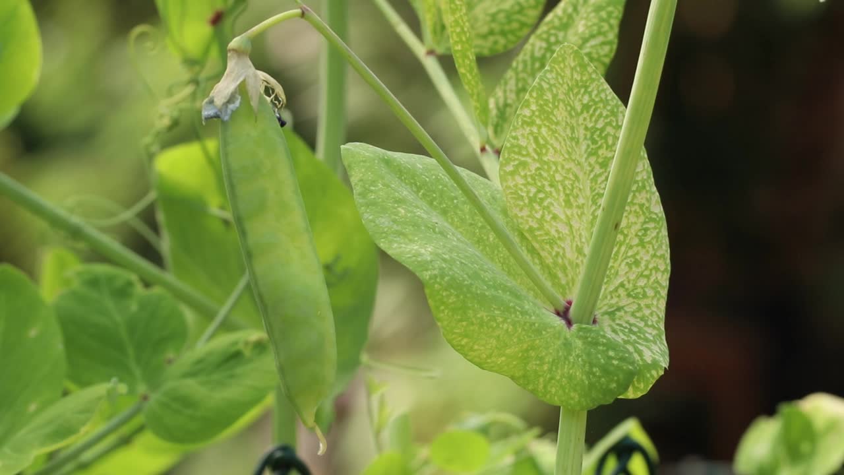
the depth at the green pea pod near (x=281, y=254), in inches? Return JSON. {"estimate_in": 10.9}
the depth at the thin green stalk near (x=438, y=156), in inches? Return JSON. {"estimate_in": 11.2}
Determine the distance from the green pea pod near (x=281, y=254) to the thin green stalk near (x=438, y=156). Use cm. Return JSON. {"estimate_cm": 3.9}
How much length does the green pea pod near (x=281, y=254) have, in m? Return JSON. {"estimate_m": 0.070}
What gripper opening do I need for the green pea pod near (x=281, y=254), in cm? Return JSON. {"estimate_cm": 1.5}
